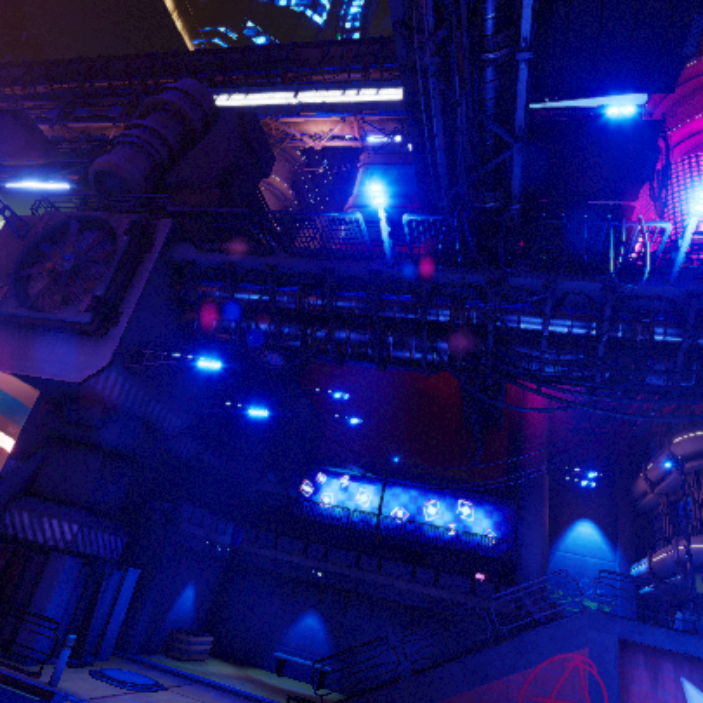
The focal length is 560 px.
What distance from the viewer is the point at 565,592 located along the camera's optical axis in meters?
35.6

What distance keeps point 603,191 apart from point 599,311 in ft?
26.0

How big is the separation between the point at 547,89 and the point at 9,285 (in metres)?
18.6

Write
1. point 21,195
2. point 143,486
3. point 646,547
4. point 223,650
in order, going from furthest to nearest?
point 646,547 > point 21,195 > point 223,650 > point 143,486

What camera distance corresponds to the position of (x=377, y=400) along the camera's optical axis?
1446 inches

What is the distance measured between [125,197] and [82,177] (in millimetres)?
11369

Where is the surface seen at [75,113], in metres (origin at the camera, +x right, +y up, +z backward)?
(-29.12, 25.19, -54.95)

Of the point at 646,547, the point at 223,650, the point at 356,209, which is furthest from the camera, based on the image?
the point at 356,209

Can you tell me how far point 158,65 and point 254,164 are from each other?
30565mm

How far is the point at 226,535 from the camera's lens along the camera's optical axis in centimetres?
2683

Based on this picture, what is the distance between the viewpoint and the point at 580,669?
17.5m

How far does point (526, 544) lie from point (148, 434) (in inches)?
799

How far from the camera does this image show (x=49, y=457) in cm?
1912

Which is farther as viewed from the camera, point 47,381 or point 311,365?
point 311,365

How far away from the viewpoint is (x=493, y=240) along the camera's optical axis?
48.8ft

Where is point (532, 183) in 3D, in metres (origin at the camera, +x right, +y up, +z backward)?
(7.06, 6.72, -21.42)

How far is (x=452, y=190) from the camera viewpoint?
15.3 metres

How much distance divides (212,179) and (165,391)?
14.2 meters

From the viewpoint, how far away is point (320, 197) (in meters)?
65.9

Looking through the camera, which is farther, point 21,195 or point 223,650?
point 21,195

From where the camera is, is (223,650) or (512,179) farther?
(223,650)

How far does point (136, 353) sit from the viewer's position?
17.6m

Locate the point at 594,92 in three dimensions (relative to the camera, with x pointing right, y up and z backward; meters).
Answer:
(7.83, 8.42, -17.33)
